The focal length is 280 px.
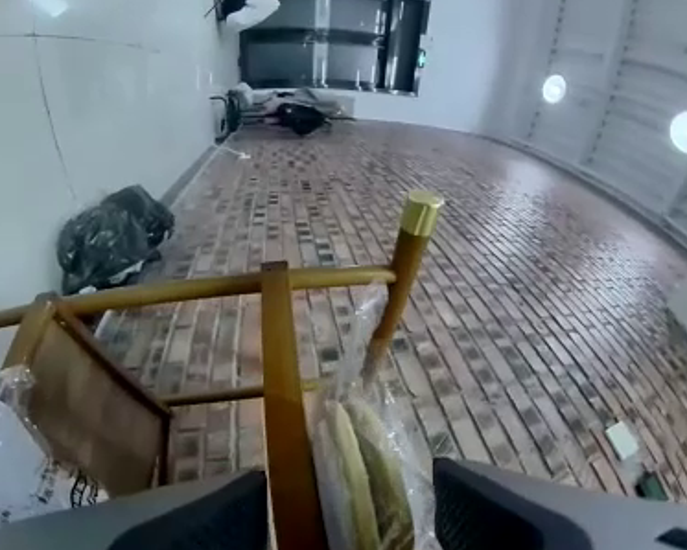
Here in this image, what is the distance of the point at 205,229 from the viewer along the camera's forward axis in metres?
1.123

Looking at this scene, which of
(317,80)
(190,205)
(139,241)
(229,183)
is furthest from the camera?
(317,80)

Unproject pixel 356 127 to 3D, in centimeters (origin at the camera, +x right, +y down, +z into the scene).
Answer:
(17.1, -209.8, 386.2)

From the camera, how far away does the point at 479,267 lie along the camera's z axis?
99.8 cm

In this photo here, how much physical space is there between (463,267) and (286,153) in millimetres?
1847

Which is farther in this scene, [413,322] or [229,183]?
[229,183]

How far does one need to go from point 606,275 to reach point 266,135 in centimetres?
331.7

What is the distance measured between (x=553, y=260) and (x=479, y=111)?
5513 mm

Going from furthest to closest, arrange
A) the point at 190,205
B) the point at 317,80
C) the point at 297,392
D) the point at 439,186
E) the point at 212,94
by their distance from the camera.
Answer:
the point at 317,80
the point at 212,94
the point at 439,186
the point at 190,205
the point at 297,392

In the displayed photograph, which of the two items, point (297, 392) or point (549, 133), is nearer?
point (297, 392)

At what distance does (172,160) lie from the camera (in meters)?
1.622

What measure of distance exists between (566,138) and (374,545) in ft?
22.206

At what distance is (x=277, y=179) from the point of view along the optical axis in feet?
5.526

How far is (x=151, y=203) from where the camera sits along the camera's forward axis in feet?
2.941

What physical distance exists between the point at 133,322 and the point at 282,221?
2.307 feet

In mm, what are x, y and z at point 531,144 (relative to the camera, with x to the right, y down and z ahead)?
(3849, -2906, 5114)

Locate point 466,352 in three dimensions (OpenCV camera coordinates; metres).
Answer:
(0.317, 0.190, 0.653)

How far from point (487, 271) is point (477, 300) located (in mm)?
210

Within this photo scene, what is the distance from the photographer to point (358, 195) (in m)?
1.496

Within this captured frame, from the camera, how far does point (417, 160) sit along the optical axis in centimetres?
237.5

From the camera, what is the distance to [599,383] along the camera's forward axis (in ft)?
1.883

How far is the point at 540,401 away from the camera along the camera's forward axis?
53.2 cm

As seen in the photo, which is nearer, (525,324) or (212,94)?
(525,324)
